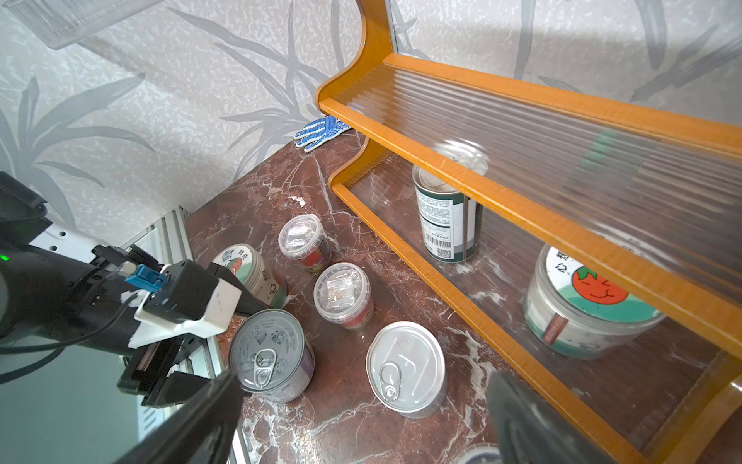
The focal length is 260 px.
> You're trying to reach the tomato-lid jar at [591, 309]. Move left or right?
right
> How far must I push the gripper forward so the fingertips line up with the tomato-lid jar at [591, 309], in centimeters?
about 8.8 cm
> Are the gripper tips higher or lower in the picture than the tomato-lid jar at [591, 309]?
lower
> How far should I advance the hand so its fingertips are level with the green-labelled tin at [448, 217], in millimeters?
about 195 mm
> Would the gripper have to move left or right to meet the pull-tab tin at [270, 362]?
left
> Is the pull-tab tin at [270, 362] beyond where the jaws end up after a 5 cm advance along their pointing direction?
yes
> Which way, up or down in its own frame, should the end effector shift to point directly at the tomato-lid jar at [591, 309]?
down
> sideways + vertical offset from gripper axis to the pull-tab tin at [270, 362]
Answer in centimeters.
9.7 cm to the left / 14.4 cm down
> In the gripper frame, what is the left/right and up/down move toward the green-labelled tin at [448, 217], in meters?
0.090 m to the right / 0.022 m down
